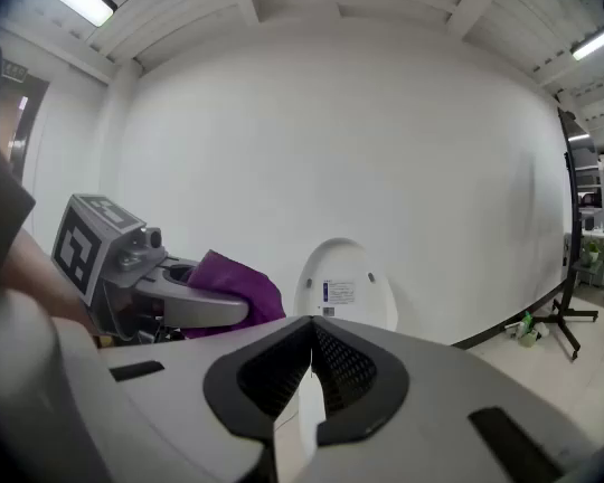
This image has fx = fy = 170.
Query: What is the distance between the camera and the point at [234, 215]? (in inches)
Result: 32.6
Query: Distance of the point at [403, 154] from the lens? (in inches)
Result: 29.9
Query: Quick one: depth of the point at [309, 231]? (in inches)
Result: 32.4
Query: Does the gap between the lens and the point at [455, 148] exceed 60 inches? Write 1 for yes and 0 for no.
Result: 0
